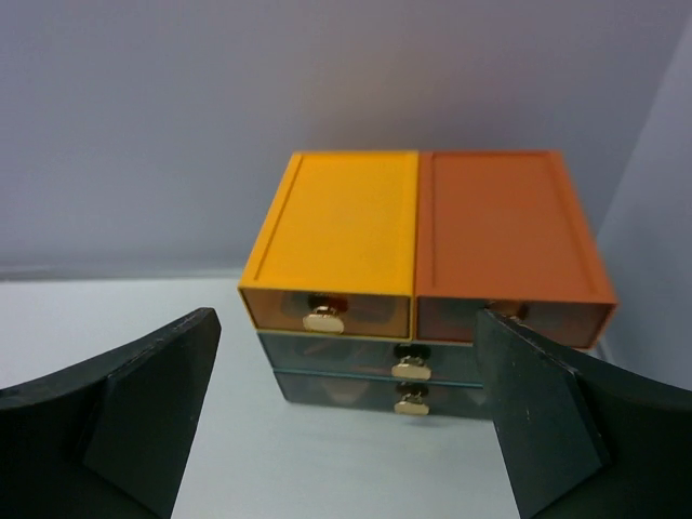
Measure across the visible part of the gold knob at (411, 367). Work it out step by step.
Physical span ≈ 3.7 cm
Endpoints: (394, 365), (429, 369)
Span in the image = sqrt((429 - 394)^2 + (369 - 365)^2) = 35 px
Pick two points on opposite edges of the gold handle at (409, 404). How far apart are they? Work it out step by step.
Physical span ≈ 3.6 cm
Endpoints: (395, 404), (426, 404)
Span in the image = 426 - 395 = 31 px
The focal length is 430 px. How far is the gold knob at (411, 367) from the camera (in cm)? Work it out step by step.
Distance from the camera = focal length * physical span / span in the image = 430 * 3.7 / 35 = 45.5 cm
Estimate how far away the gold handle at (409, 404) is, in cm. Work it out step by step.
Distance from the camera = focal length * physical span / span in the image = 430 * 3.6 / 31 = 49.9 cm
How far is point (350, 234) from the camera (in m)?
0.454
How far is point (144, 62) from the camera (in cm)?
51.6
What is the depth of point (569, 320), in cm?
37.2
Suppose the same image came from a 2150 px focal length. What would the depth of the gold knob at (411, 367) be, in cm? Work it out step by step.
Distance from the camera = focal length * physical span / span in the image = 2150 * 3.7 / 35 = 227.3 cm
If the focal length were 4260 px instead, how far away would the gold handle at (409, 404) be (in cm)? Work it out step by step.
Distance from the camera = focal length * physical span / span in the image = 4260 * 3.6 / 31 = 494.7 cm
